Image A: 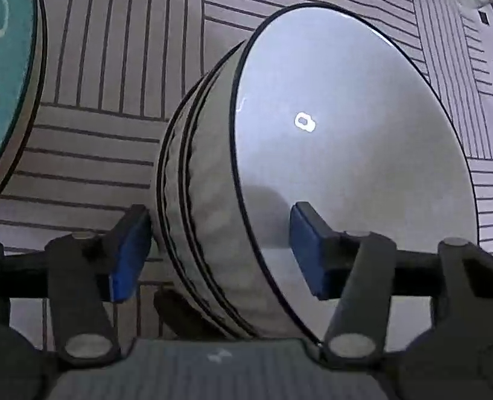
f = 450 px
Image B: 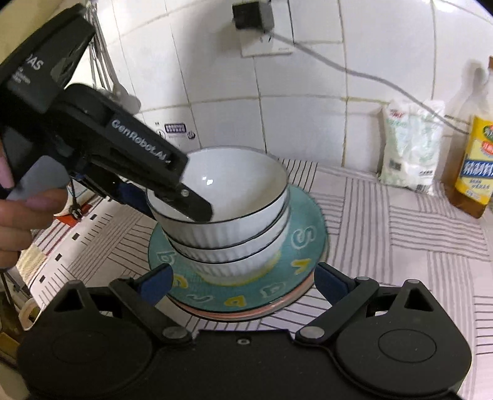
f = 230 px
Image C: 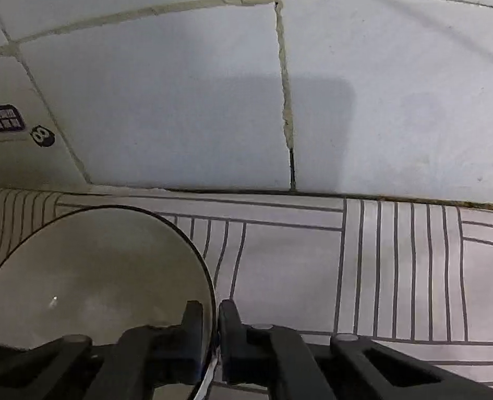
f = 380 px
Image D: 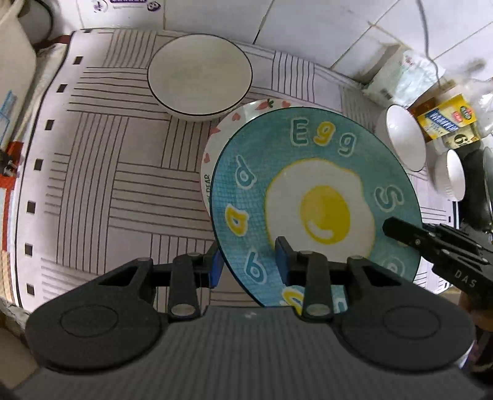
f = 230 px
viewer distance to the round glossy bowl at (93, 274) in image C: 7 inches.
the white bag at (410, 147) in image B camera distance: 11 inches.
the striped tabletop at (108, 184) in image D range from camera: 9 inches.
